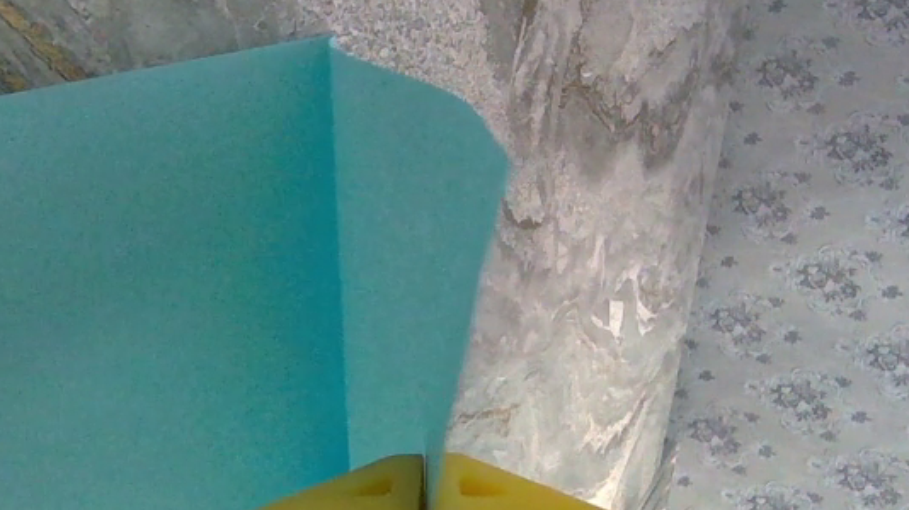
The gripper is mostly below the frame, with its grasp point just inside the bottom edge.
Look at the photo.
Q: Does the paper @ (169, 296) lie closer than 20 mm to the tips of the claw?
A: no
